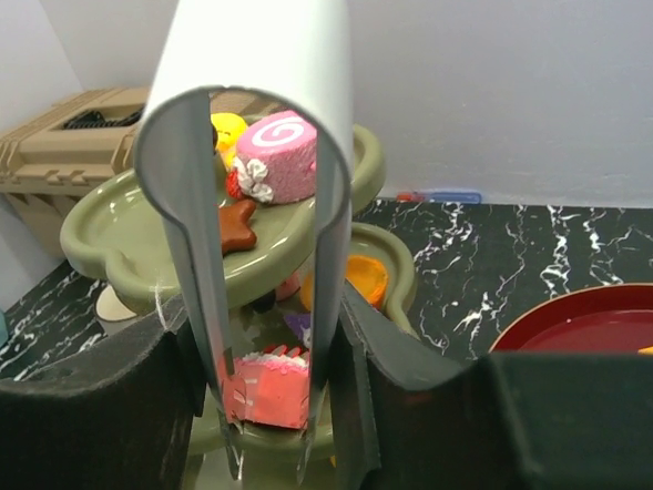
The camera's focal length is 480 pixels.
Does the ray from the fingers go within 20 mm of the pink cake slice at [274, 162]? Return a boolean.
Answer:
False
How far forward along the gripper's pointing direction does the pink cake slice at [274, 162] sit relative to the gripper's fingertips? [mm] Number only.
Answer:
115
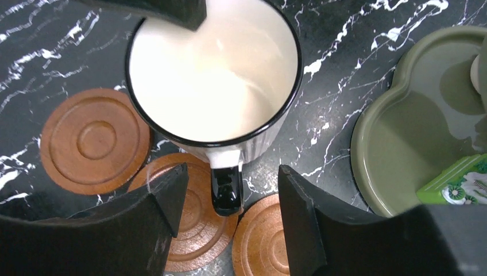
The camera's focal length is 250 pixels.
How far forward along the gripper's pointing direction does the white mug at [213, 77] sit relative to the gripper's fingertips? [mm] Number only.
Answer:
57
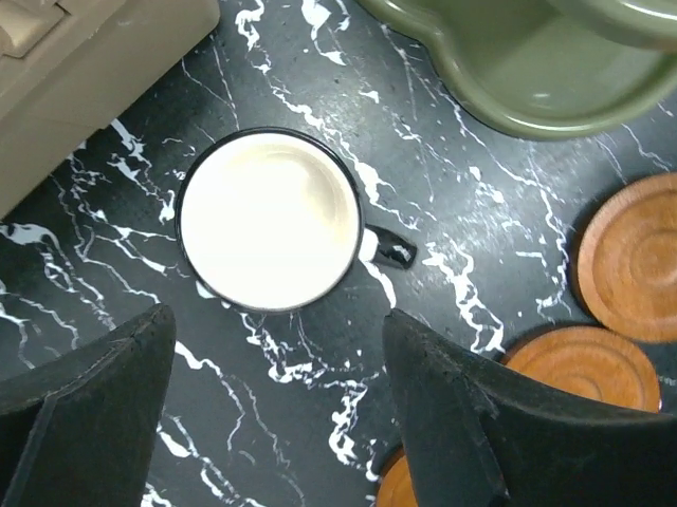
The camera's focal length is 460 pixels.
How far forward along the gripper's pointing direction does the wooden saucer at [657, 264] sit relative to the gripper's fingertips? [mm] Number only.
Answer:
103
